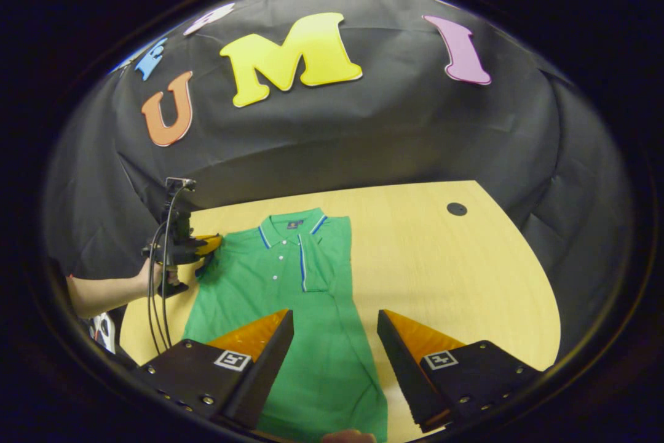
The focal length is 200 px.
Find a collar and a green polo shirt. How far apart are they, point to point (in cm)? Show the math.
Collar: at (312, 216), depth ≈ 49.9 cm
Green polo shirt: at (279, 269), depth ≈ 37.5 cm
Gap in the image plane ≈ 13.9 cm
Depth gap = 49.9 − 37.5 = 12.4 cm
Straight-line distance = √(gap in the image plane² + depth gap²) = √(13.9² + 12.4²) = 18.6 cm
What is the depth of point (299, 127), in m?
0.440
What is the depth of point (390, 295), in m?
0.294
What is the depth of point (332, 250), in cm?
39.4
